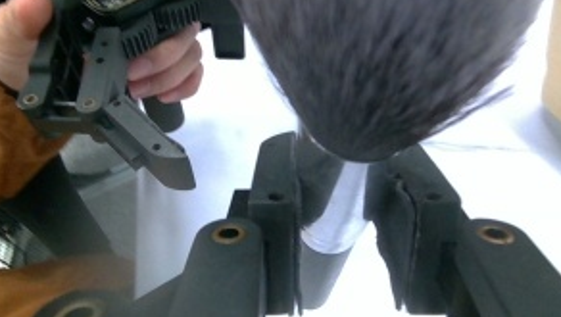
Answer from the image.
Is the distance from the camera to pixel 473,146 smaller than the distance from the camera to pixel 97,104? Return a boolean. False
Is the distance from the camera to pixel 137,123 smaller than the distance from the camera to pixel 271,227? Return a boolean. False
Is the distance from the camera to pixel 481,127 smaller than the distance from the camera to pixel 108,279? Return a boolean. True
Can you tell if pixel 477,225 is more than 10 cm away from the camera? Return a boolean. False
